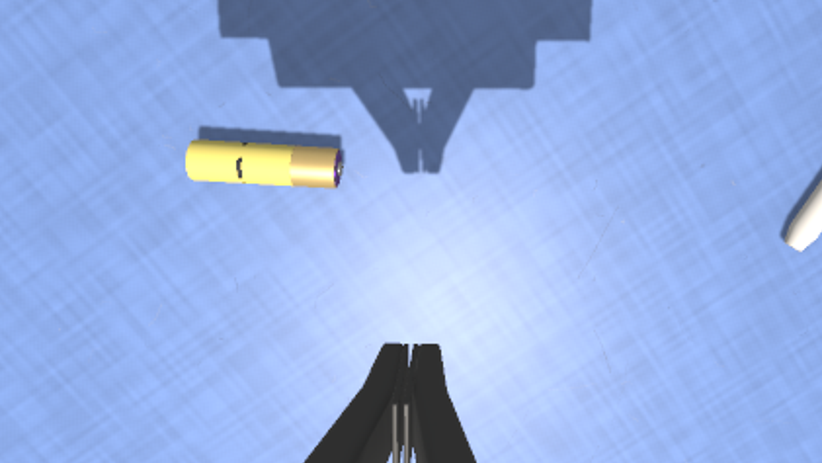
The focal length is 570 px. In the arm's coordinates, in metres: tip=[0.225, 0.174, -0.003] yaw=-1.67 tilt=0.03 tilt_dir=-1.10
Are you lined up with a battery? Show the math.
Battery: at (264, 163)
Where the gripper would land: (424, 256)
Offset right in the image ≈ -0.054 m
Offset up in the image ≈ 0.037 m
Image right, in the arm's axes = (cos(yaw), sin(yaw)) = (cos(-1.67), sin(-1.67)) = (-0.099, -0.995)
Image up, in the arm's axes = (-sin(yaw), cos(yaw)) = (0.995, -0.099)
Move = offset right · image right + offset up · image up = -0.054 · (-0.099, -0.995) + 0.037 · (0.995, -0.099) = (0.042, 0.050) m
Target = tip + move = (0.225, 0.174) + (0.042, 0.050) = (0.267, 0.224) m
Length of the move = √(0.042² + 0.050²) = 0.065 m
Lined up (within 0.02 m)? 0.065 ≥ 0.02, so no
